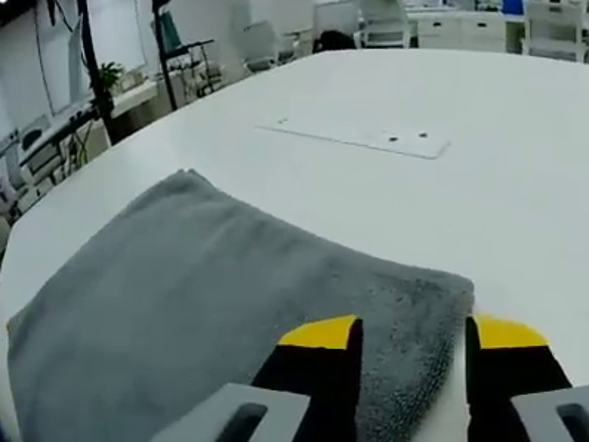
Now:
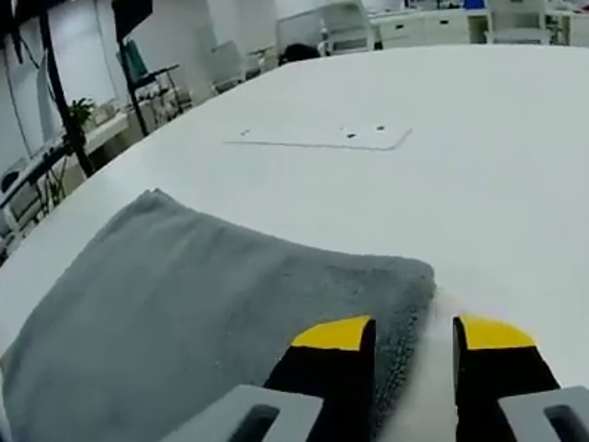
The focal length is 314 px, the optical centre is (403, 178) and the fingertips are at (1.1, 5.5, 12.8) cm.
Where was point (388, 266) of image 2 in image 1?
[432, 279]
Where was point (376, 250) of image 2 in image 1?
[422, 263]
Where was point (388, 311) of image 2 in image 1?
[431, 321]
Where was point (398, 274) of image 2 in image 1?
[441, 285]
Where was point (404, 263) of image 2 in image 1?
[448, 278]
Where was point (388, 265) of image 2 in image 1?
[432, 277]
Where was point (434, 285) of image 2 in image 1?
[473, 299]
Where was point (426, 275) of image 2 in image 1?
[468, 290]
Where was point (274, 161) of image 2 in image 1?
[313, 155]
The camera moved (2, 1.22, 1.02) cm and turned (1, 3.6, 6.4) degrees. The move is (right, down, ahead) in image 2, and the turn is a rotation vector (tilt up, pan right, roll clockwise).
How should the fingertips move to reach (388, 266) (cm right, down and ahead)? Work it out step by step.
In image 1: (432, 279)
Lens distortion: small
Corrected for the turn = (432, 279) rotated by (-1, -3.6, -6.4) degrees = (424, 282)
Shift in x = 424 - 388 = 36 px
Pixels from centre = 424 - 403 = 21 px
Depth = (focal length · move right - pixels from centre · move ahead) / shift = (314 · 2 - 21 · 1.02) / 36 = (628 - 21.42) / 36 = 606.58 / 36 = 16.8 cm
Right of the camera ≈ -0.9 cm
Down from the camera ≈ 4.9 cm
From the fingertips = (right, down, depth) - fingertips = (-0.9, 4.9, 16.8) - (1.1, 5.5, 12.8) = (-2.0, -0.6, 4.0) cm
Between the fingers? no
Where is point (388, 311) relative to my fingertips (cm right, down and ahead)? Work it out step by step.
In image 1: (431, 321)
Lens distortion: too large to triangulate
Depth ≈ 13.8 cm
Right of the camera ≈ -0.7 cm
Down from the camera ≈ 6.3 cm
From the fingertips = (right, down, depth) - fingertips = (-0.7, 6.3, 13.8) - (1.1, 5.5, 12.8) = (-1.8, 0.8, 1.0) cm
Between the fingers? maybe
